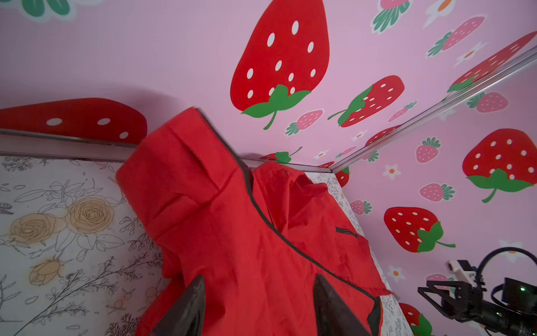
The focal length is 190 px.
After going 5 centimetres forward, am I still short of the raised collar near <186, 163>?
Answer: Yes
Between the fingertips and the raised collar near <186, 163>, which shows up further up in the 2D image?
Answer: The raised collar near <186, 163>
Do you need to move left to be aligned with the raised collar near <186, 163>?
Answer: Yes
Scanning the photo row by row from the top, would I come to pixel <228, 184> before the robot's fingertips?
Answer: Yes
